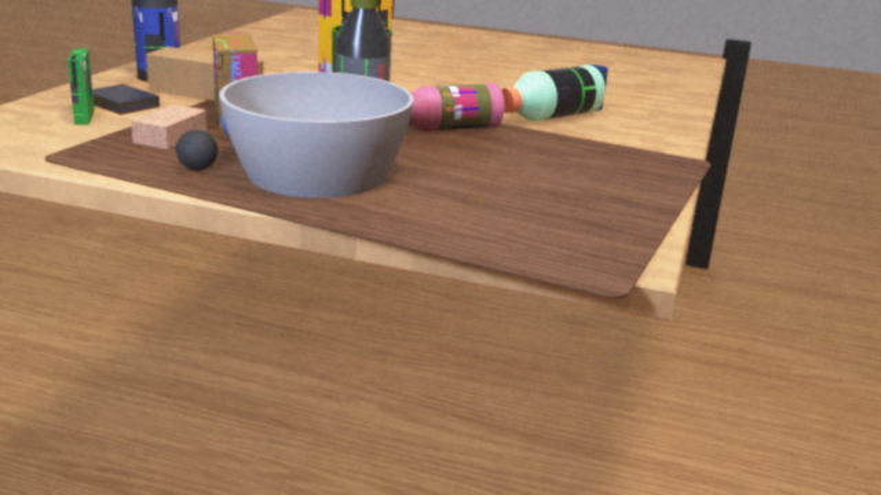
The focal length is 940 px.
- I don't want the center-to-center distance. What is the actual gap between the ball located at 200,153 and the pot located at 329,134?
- 18 mm
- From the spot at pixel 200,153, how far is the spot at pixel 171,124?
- 95 mm
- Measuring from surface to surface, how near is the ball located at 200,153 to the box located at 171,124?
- 50 mm
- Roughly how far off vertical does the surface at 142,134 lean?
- 0°
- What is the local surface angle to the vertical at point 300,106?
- 16°
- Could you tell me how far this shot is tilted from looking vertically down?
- 66°
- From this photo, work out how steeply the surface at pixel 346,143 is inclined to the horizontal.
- 77°
